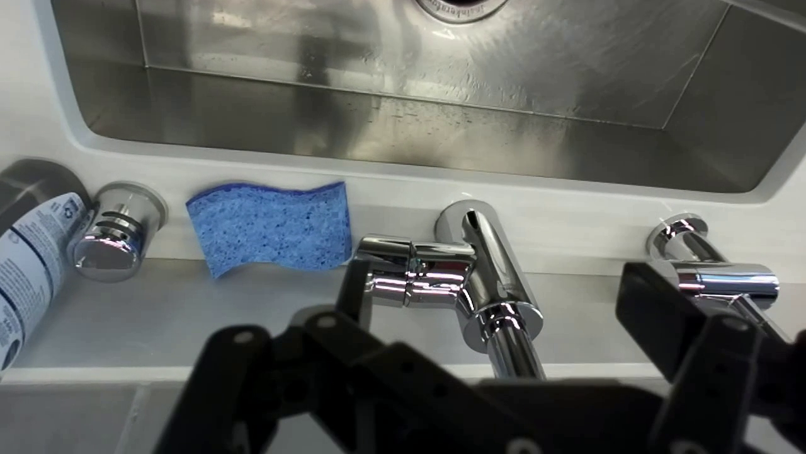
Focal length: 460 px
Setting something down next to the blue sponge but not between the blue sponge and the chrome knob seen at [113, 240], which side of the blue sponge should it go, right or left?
Right

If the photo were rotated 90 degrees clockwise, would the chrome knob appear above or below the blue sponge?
Above

